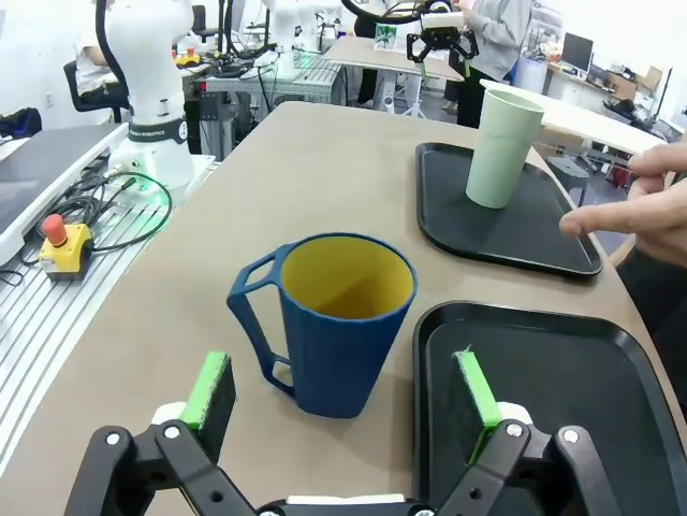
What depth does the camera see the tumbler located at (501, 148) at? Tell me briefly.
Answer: Approximately 18.7 inches.
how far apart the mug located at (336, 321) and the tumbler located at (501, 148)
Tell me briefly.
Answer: They're about 15.9 inches apart.
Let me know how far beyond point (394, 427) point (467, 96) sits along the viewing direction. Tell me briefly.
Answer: by 65.0 inches
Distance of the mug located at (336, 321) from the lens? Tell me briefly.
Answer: About 7.3 inches.
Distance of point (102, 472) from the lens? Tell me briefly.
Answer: Estimated at 2.7 inches.
